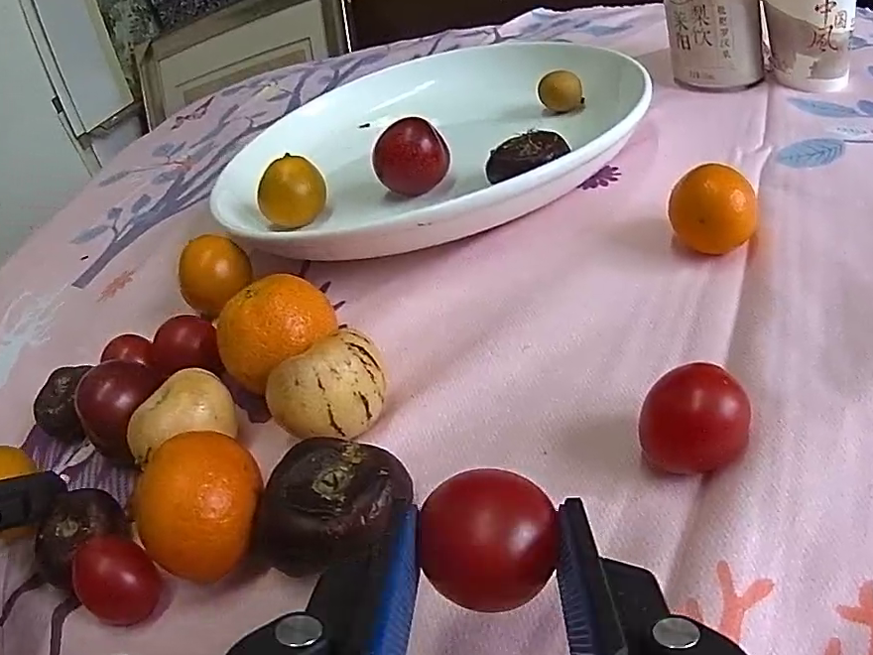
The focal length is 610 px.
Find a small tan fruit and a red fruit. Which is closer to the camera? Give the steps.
Small tan fruit: at (327, 391), depth ~ 18.2 cm
Red fruit: at (411, 154), depth ~ 28.6 cm
Comparison: 18.2 < 28.6
Closer: small tan fruit
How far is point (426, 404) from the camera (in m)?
0.208
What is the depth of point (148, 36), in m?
1.333
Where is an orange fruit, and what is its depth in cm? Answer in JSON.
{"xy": [195, 499], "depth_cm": 15.3}
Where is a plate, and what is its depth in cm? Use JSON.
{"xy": [476, 96], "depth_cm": 39.8}
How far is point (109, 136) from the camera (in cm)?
131.1
